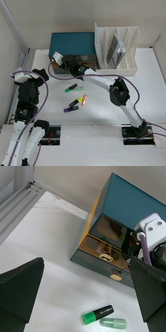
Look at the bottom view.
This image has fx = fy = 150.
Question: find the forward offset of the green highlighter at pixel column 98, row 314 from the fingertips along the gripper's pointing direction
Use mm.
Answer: around 25 millimeters

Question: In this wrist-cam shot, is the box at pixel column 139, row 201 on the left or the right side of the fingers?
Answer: right

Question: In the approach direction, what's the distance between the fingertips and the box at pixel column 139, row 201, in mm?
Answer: around 301 millimeters

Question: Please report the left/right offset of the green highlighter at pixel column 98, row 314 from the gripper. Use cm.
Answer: right 2.6 centimeters

